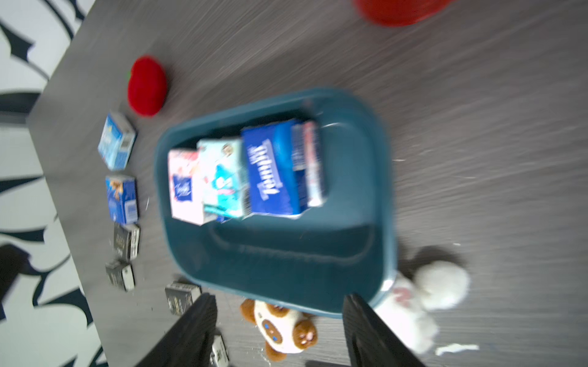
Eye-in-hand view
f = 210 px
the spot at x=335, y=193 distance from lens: 211 millimeters
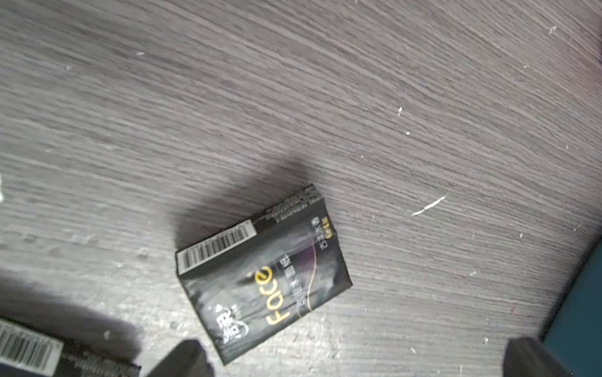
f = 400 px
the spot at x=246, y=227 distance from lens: 172 millimeters
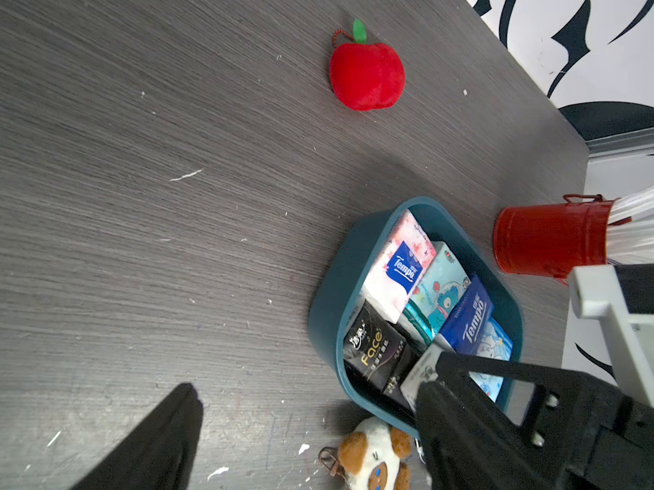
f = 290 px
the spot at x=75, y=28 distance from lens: 161 millimeters
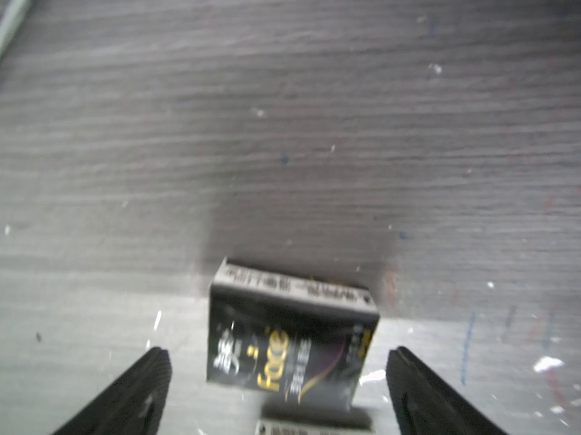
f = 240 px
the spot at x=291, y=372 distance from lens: 93 millimeters
